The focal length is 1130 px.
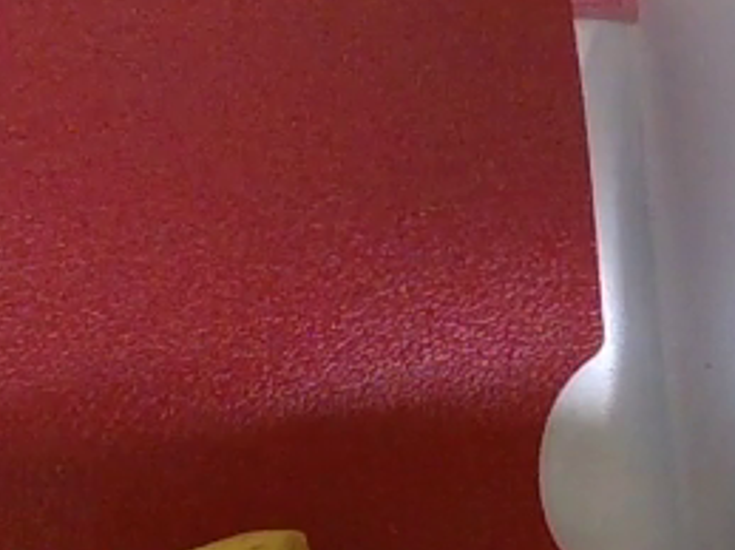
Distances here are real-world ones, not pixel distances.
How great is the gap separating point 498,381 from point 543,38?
0.113 ft

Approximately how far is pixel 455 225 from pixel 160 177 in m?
0.027

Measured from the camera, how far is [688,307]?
0.106 m

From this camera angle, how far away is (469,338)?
0.105m

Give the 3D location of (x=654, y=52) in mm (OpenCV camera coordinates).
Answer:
(30, -23, 112)

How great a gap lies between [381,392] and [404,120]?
0.026 metres

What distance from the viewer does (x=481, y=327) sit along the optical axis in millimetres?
105

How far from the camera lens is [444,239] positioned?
0.106 m

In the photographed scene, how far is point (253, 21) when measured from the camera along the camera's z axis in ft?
0.353

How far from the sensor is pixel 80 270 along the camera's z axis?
0.335 feet

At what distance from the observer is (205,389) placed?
10.2 centimetres

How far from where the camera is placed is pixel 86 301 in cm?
10.2

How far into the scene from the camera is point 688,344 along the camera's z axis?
106mm

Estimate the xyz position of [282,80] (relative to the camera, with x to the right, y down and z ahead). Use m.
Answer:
(-0.008, -0.018, 0.107)

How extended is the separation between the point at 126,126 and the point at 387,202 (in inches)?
0.97

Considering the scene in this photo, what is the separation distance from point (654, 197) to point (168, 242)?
0.047 metres

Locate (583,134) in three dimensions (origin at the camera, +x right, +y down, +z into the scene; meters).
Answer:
(0.021, -0.014, 0.109)
